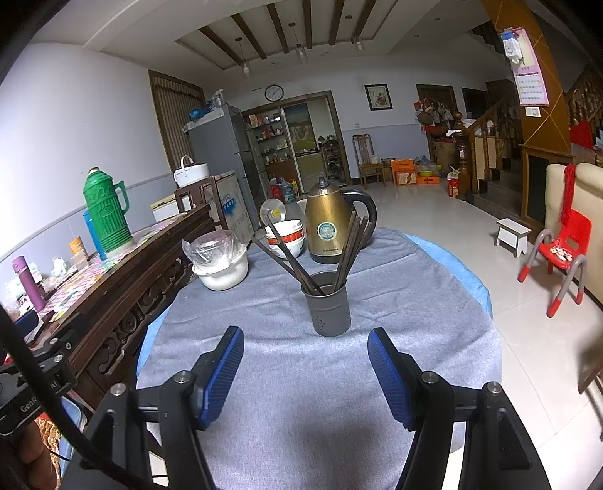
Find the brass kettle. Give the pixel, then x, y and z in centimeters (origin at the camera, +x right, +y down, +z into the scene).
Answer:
(330, 223), at (7.8, -5.9, 62.9)

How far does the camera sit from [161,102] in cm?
215.5

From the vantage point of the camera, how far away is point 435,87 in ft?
11.831

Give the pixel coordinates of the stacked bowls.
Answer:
(285,236)

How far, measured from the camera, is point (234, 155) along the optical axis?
2.824m

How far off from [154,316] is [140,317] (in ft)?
0.206

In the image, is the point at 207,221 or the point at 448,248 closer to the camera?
the point at 207,221

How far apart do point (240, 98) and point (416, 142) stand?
144.30 inches

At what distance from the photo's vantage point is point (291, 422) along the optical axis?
0.881ft

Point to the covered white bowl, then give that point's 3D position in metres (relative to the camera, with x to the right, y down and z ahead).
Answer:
(221, 261), at (-0.223, 0.043, 0.631)

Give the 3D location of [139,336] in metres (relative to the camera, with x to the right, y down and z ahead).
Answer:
(-0.465, 0.248, 0.524)

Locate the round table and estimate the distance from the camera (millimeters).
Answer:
(434,304), 413 millimeters

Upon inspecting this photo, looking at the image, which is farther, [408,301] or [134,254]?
[134,254]

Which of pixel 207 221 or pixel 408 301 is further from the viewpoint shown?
pixel 207 221

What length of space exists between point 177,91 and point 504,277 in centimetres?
418.6

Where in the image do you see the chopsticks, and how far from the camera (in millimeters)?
[349, 248], 331 millimeters

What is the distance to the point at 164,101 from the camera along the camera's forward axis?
7.217ft

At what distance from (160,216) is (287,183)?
114.25 inches

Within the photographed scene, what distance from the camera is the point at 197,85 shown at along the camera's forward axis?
10.257ft

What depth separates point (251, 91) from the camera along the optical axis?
397.1 cm

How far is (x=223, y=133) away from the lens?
2.713 metres

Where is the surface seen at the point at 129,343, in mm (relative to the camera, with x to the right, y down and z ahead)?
(-473, 254, 479)

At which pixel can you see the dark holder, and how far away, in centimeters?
(327, 304), 38.2 centimeters
